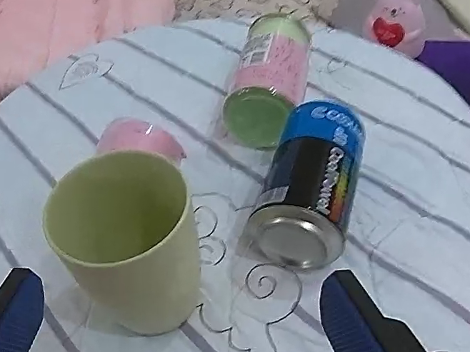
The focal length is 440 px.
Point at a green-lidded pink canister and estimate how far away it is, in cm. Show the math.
Location: (268, 83)
Opposite edges: (236, 69), (304, 92)
Size in pixels = sqrt((304 - 236)^2 + (92 - 69)^2) = 72 px
Actual size: about 6.0 cm
Depth = focal length * actual size / size in pixels = 440 * 6.0 / 72 = 36.7 cm
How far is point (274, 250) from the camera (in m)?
0.282
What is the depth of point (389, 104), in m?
0.394
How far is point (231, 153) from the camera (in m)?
0.382
